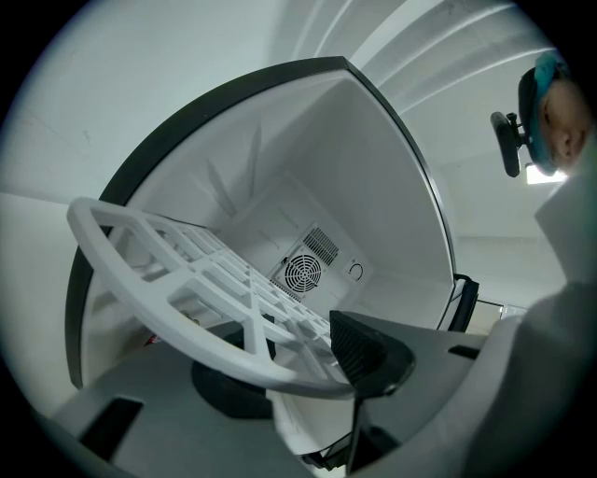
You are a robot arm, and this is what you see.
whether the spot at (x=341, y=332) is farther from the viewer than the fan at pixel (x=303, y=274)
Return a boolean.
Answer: false
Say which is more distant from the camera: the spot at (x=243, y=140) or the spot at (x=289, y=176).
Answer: spot at (x=289, y=176)
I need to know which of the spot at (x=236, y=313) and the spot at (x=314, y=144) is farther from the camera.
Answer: spot at (x=314, y=144)
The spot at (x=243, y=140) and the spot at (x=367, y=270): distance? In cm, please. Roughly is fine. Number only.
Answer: 38
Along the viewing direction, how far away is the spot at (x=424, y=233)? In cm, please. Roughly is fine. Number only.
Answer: 17
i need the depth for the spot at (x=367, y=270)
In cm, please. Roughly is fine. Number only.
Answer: 36
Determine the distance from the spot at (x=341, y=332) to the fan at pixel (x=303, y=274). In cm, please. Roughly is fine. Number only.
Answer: 21
